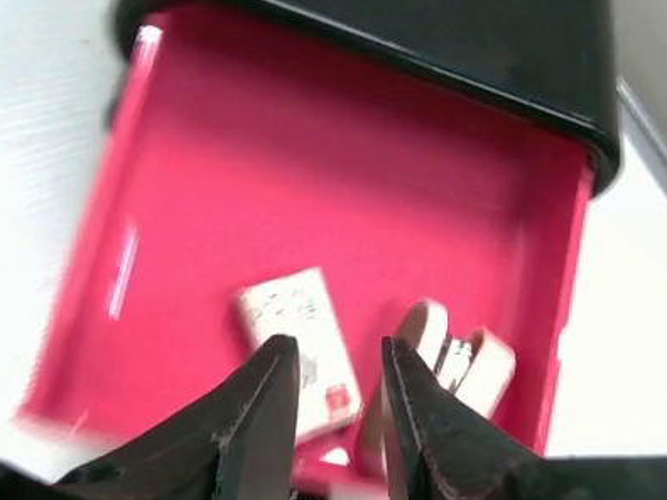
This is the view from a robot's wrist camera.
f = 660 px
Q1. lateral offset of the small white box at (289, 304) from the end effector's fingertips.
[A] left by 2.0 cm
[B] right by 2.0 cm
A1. [A] left by 2.0 cm

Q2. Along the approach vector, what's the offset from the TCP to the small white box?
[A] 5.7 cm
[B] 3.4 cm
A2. [A] 5.7 cm

